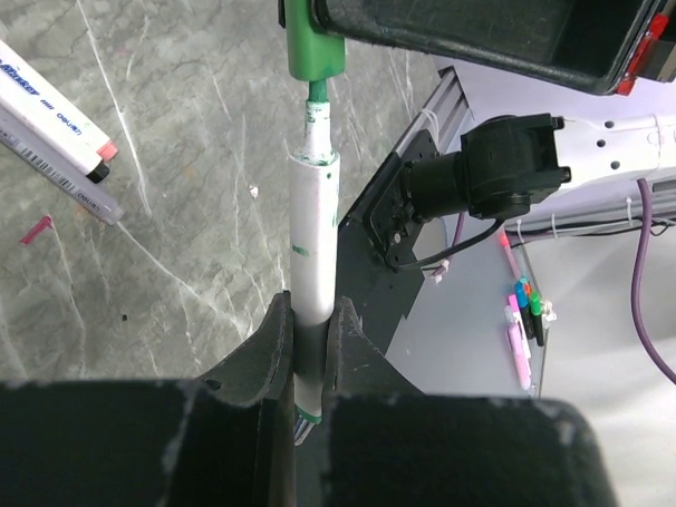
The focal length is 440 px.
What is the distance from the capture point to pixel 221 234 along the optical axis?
276mm

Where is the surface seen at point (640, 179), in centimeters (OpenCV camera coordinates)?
(26.9, -6.6, 38.4)

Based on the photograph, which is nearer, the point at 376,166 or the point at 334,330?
the point at 334,330

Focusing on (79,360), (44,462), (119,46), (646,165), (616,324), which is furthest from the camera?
(616,324)

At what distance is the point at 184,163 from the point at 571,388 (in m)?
1.13

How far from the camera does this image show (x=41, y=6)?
209mm

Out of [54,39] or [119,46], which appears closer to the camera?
[54,39]

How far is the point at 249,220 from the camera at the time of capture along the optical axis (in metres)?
0.30

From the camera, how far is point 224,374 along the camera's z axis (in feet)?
0.26

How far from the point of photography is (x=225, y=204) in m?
0.28

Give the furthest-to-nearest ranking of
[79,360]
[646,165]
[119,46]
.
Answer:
[646,165], [119,46], [79,360]

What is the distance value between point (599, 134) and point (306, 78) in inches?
14.36

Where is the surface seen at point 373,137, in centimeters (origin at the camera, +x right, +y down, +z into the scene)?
(3.6, -11.8, 44.4)

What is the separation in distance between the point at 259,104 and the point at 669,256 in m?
0.85

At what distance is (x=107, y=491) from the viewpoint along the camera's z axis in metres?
0.03

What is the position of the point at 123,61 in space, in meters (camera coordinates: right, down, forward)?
(-0.119, -0.106, 0.239)

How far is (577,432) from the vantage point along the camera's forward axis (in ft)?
0.11

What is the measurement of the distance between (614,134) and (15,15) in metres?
0.42

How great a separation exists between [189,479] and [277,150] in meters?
0.31

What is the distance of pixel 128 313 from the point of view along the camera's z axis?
22.2 cm

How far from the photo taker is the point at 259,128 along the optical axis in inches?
12.43

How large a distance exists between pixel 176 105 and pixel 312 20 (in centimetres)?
20.9

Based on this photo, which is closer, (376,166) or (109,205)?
(109,205)
